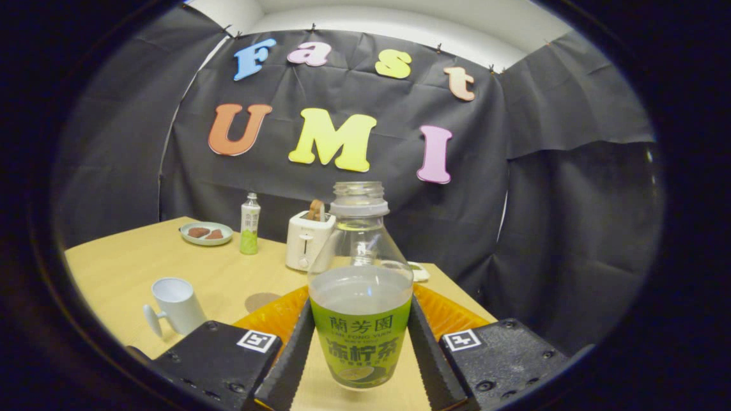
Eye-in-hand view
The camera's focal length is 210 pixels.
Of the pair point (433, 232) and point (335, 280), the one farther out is point (433, 232).
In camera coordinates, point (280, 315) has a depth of 9.3 cm.
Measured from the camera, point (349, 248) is 10.4 cm away.
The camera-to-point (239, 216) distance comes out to 77.2 cm.
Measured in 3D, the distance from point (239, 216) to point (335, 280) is 85.5 cm.
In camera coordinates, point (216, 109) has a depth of 72.7 cm.
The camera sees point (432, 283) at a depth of 57.9 cm.
